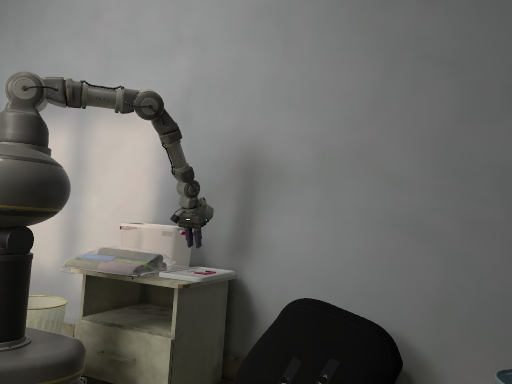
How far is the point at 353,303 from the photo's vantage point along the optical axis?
5.712 feet

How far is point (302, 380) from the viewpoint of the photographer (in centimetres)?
141.7

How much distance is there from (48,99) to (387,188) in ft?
3.958

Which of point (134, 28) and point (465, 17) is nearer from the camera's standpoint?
point (465, 17)

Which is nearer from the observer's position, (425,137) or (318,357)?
(318,357)

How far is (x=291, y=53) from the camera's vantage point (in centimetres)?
191.8

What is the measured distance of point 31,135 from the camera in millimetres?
1361

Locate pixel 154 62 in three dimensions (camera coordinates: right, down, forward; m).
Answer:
(-0.484, -0.618, 2.190)

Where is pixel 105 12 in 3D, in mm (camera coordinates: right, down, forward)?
(-765, -913, 2334)

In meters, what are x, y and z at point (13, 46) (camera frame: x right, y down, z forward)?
(-1.363, -0.818, 2.580)

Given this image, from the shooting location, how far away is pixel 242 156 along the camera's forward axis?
197.1 centimetres

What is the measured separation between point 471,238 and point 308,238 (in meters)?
0.589

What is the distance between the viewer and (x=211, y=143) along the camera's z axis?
2.035 meters

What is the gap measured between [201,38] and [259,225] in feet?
2.953

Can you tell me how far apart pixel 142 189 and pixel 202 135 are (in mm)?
395

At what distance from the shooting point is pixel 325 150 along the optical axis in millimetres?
1829

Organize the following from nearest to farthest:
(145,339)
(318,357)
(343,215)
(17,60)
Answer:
1. (318,357)
2. (145,339)
3. (343,215)
4. (17,60)

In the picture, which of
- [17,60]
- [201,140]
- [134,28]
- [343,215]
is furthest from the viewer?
[17,60]

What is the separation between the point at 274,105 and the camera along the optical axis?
193.1 cm

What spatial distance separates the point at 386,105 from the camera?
1.750 meters

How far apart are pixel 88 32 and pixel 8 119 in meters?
1.201

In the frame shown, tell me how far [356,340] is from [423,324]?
1.020 feet

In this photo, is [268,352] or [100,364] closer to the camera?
[268,352]
